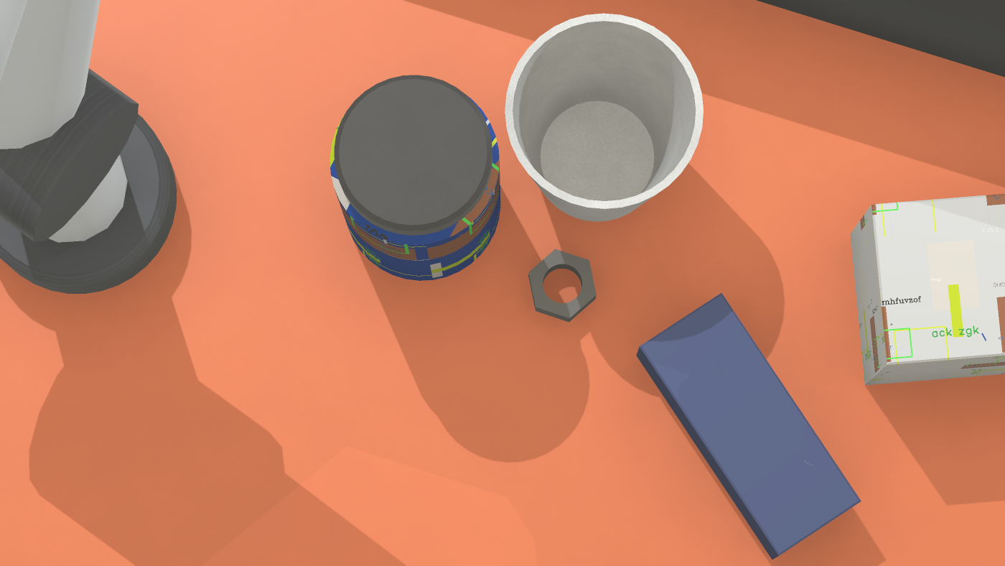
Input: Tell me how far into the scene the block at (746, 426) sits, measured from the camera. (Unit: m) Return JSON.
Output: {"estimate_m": 1.27}
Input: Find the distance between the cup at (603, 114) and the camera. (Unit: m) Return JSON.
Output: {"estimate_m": 1.32}
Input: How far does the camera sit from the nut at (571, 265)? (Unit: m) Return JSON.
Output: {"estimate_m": 1.30}
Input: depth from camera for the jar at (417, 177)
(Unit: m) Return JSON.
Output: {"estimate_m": 1.19}
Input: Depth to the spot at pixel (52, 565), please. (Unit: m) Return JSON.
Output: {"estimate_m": 1.29}
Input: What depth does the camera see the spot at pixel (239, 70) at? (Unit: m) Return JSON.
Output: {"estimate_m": 1.32}
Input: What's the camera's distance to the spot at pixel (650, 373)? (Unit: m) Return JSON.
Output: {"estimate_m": 1.29}
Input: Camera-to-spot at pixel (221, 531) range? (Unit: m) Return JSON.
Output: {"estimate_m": 1.30}
